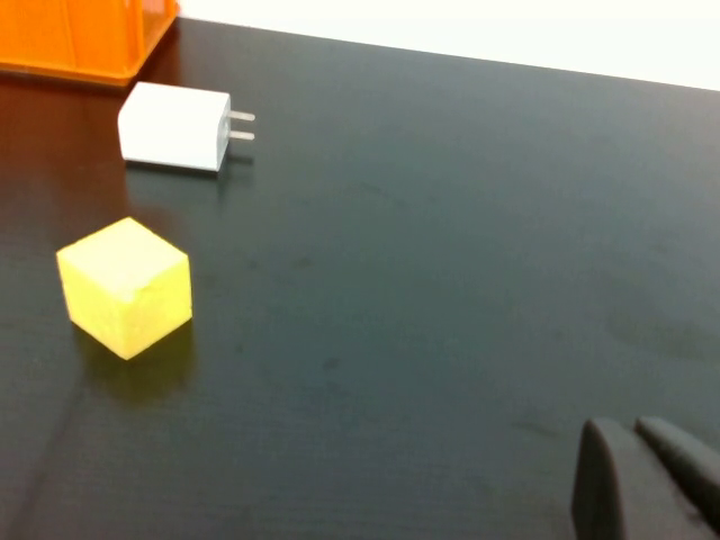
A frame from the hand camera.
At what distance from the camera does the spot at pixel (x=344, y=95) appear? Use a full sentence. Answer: From the lens, the spot at pixel (x=344, y=95) is about 47.4 cm away.
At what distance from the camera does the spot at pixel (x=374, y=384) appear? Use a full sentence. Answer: From the lens, the spot at pixel (x=374, y=384) is about 28.0 cm away.
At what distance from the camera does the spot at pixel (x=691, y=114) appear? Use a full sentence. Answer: From the lens, the spot at pixel (x=691, y=114) is about 51.4 cm away.
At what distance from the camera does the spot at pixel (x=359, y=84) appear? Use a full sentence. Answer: From the lens, the spot at pixel (x=359, y=84) is about 48.9 cm away.
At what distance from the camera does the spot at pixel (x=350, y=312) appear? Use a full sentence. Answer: From the lens, the spot at pixel (x=350, y=312) is about 31.0 cm away.
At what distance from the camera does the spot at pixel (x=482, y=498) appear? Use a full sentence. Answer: From the lens, the spot at pixel (x=482, y=498) is about 24.5 cm away.
